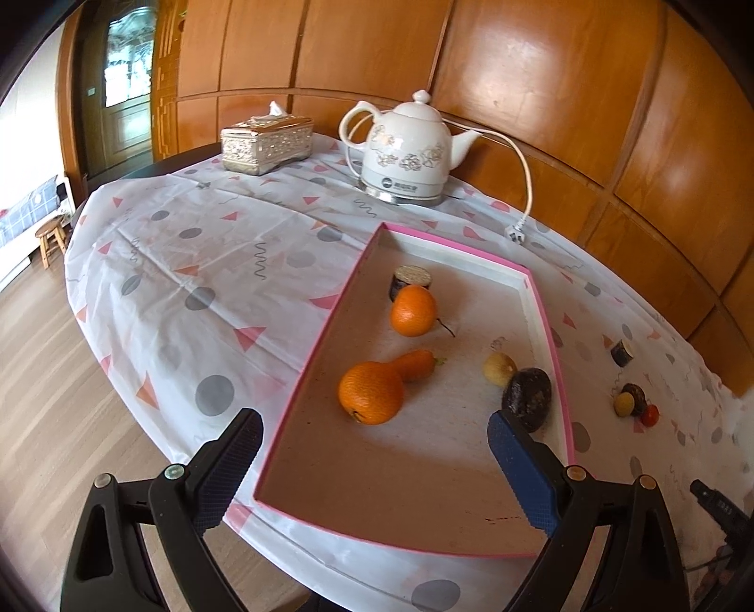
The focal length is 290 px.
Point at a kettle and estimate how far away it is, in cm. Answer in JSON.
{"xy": [405, 151], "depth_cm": 37.7}
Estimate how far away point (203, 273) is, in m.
0.254
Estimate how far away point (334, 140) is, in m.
0.583
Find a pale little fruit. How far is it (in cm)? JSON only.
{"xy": [500, 368], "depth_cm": 20.7}
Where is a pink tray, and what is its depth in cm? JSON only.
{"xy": [325, 339], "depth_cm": 20.1}
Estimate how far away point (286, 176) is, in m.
0.453
